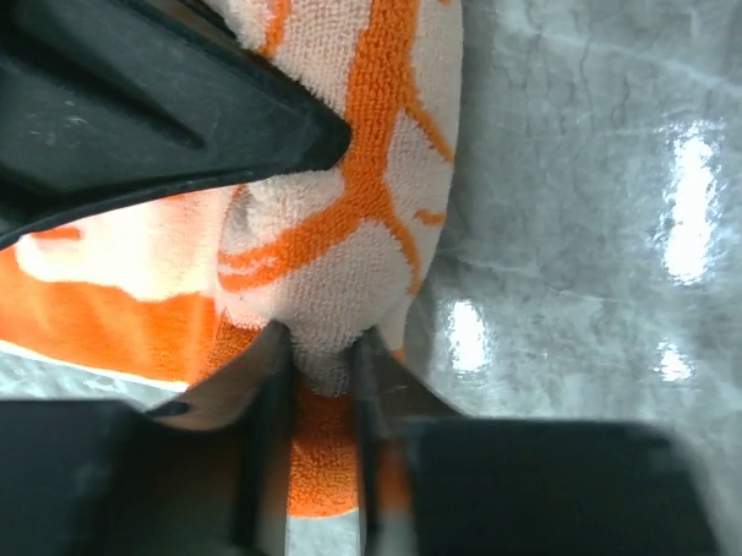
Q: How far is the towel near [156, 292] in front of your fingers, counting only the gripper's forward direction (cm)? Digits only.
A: 4.3
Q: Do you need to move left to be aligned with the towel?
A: yes
